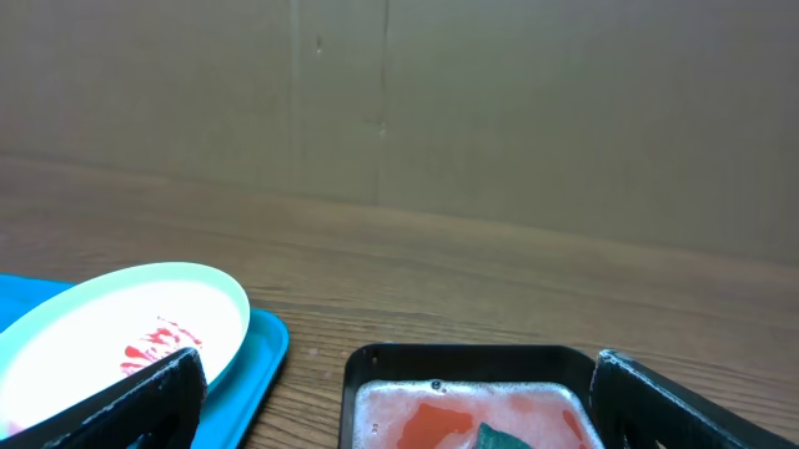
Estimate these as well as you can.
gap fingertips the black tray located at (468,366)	0.239 metres
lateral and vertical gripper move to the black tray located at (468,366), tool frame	0.055 metres right and 0.161 metres down
